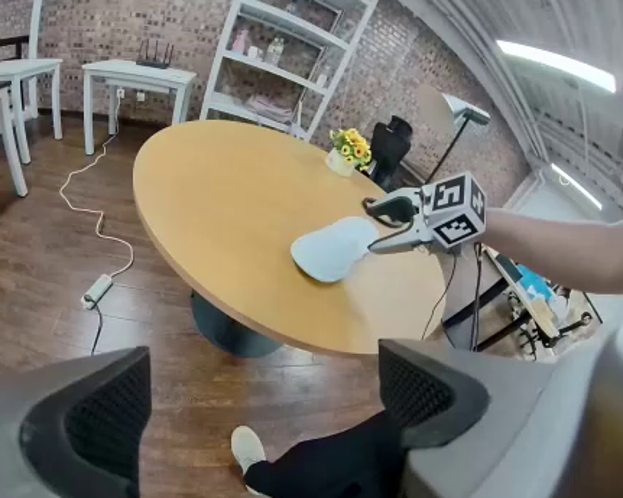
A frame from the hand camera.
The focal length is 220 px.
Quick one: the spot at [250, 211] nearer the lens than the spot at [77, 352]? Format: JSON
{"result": true}
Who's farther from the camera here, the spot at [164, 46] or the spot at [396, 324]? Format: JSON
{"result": "spot at [164, 46]"}
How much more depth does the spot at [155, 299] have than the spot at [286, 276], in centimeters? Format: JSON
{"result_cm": 52.8}
